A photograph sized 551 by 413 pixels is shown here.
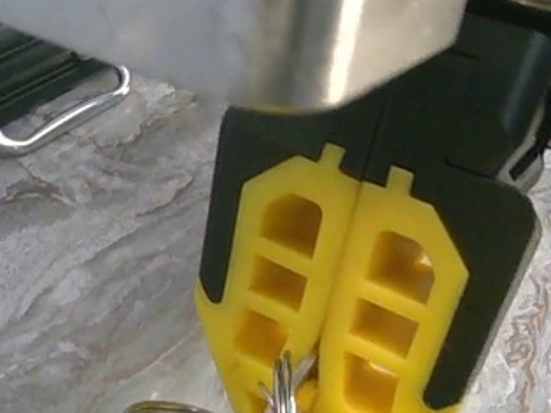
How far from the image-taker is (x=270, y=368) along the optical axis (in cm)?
12.4

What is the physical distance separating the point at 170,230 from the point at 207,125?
0.10 m

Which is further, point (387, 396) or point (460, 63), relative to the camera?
point (387, 396)

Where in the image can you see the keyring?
[284,412]

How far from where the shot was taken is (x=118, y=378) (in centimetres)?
28.1

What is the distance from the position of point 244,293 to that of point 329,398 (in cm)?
2.4

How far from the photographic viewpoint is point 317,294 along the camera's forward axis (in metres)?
0.12

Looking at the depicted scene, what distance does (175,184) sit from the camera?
379mm

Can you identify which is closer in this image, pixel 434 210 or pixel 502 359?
pixel 434 210

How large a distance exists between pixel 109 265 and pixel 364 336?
24.1 cm

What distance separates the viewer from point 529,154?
116 mm

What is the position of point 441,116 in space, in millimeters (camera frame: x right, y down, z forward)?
(24, -13, 98)

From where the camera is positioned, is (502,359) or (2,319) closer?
(502,359)

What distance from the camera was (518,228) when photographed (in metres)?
0.10

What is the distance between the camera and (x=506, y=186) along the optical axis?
0.10 metres

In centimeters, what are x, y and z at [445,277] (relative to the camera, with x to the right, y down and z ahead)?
(2.5, 1.1, 10.3)

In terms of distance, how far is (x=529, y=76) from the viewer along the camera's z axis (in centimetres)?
9.3

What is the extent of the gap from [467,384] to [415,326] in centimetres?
1.2
